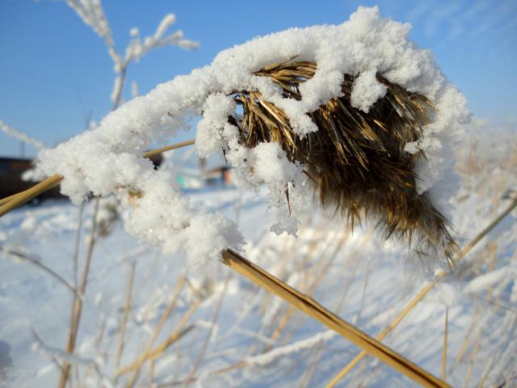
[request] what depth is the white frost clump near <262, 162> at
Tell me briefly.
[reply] The white frost clump near <262, 162> is at a depth of 11.1 cm.
